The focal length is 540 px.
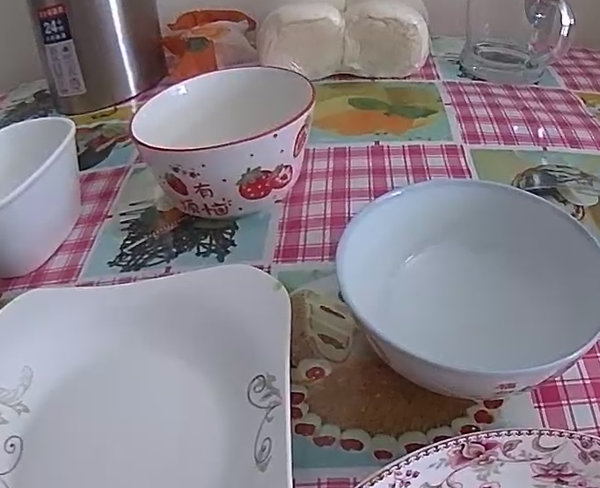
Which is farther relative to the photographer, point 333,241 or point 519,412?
point 333,241

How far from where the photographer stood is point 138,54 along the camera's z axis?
1.653ft

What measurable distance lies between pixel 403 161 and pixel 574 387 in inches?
7.81

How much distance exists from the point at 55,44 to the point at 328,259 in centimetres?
36.8

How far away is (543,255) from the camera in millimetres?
230

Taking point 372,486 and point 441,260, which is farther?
point 441,260

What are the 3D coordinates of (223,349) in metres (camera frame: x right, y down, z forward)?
(-0.035, 0.046, 0.237)

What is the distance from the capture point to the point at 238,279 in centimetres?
25.0

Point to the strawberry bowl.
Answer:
[225, 141]

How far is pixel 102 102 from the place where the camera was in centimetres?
50.3

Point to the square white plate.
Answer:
(120, 449)

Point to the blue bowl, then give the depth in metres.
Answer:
(476, 291), 0.235 metres

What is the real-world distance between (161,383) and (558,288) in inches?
7.25

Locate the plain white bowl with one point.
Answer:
(5, 194)

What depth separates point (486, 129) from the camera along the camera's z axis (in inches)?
15.47

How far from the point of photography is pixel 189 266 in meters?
0.30

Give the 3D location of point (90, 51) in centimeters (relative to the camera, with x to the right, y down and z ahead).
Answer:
(-20.4, -19.0, 47.0)

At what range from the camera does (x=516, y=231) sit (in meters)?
0.24

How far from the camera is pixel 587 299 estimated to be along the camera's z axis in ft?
0.65

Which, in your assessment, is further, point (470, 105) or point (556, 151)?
point (470, 105)

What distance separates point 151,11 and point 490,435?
1.642 feet
